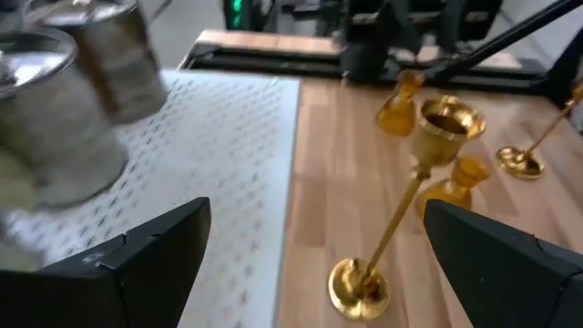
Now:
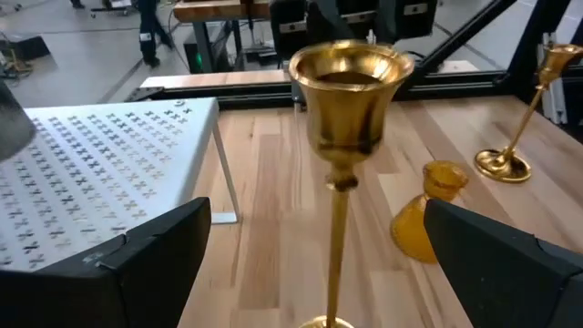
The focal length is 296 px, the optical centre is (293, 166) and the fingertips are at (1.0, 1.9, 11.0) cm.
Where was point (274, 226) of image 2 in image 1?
[322, 186]
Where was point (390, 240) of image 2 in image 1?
[414, 209]
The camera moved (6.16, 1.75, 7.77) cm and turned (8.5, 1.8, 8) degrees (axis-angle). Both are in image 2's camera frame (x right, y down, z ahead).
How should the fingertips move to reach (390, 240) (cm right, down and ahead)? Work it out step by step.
In image 1: (414, 209)
Lens distortion: small
Without the rotation = (414, 209) rotated by (-8.5, -1.8, -8) degrees = (415, 237)
Shift in x = 415 − 390 = 25 px
Pixels from centre = 415 − 293 = 122 px
Depth = (focal length × move right − pixels from centre × move ahead) ÷ shift = (296 × 6.16 − 122 × 7.77) ÷ 25 = (1823.36 − 947.94) ÷ 25 = 875.42 ÷ 25 = 35.0 cm
Right of the camera = (x − centre x) × depth ÷ focal length = (390 − 293) × 35.0 ÷ 296 = 11.5 cm
Down from the camera = (y − centre y) × depth ÷ focal length = (240 − 166) × 35.0 ÷ 296 = 8.8 cm
From the fingertips = (right, down, depth) − fingertips = (11.5, 8.8, 35.0) − (1.0, 1.9, 11.0) = (10.5, 6.9, 24.0) cm
Between the fingers? no
